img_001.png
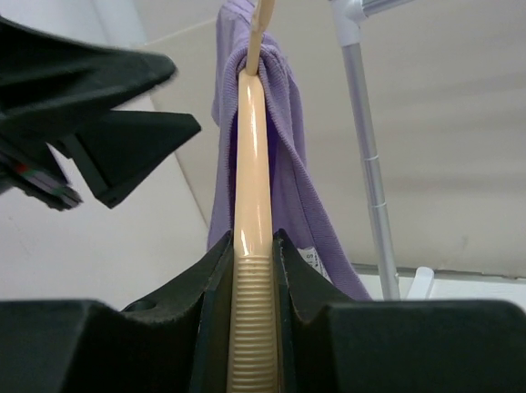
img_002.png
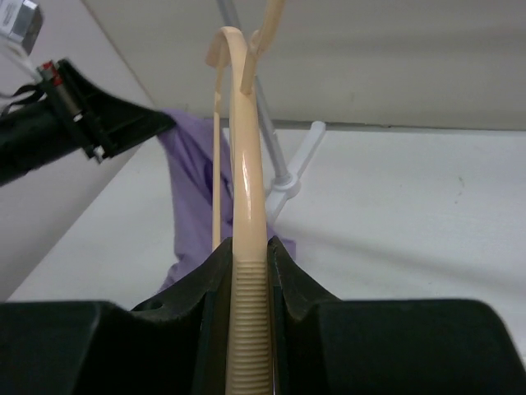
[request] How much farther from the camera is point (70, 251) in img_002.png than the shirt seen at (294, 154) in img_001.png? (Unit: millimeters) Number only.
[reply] 581
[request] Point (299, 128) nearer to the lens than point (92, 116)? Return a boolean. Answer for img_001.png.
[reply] False
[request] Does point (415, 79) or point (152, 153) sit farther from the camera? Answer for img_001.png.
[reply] point (415, 79)
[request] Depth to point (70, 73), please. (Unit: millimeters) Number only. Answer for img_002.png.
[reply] 299
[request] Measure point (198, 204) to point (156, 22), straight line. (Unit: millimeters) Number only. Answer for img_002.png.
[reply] 592
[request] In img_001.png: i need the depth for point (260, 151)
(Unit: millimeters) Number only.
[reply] 144
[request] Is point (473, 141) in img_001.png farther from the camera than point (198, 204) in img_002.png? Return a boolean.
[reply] True
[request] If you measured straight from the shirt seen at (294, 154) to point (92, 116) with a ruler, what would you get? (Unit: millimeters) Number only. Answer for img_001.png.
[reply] 98
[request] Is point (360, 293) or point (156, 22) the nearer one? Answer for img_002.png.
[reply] point (360, 293)
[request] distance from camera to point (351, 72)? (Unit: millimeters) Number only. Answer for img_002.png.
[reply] 654
